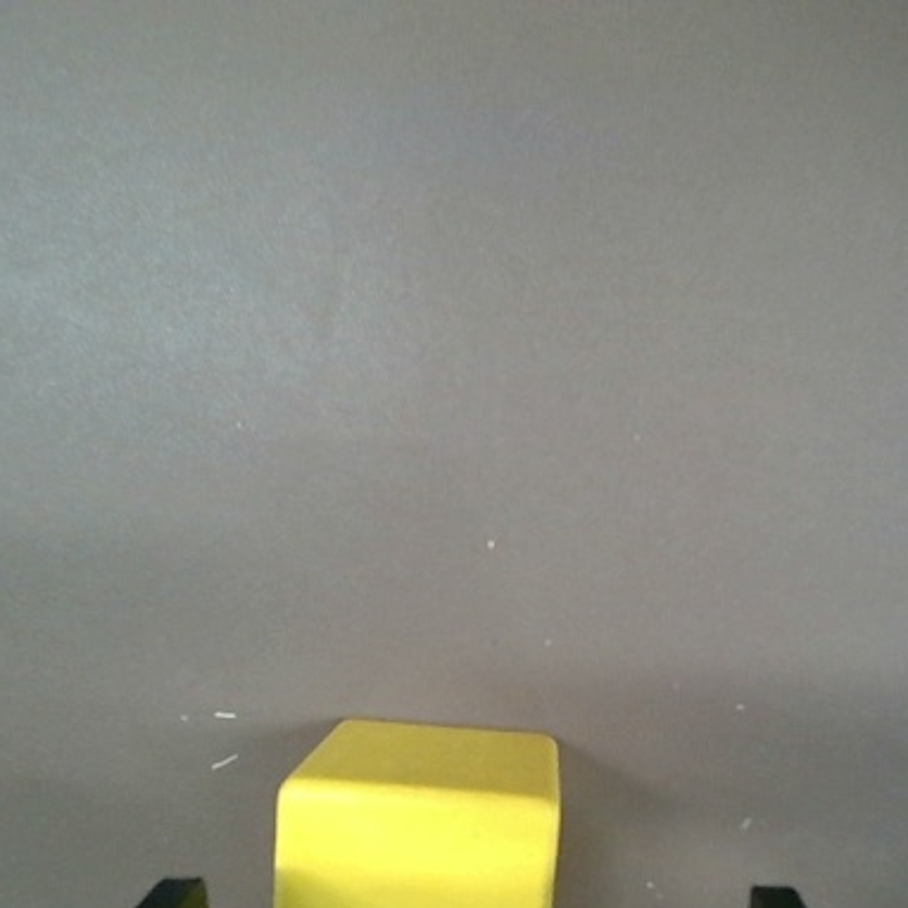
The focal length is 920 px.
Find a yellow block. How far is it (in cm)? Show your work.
Location: (417, 892)
Edges: (273, 880), (553, 901)
Apparent size = sqrt((553 - 273)^2 + (901 - 880)^2) = 281 px
Actual size ≈ 4.9 cm
Depth = focal length * actual size / apparent size = 920 * 4.9 / 281 = 16.0 cm
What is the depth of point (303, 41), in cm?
19.6
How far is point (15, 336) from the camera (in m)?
0.20
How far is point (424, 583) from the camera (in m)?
0.20
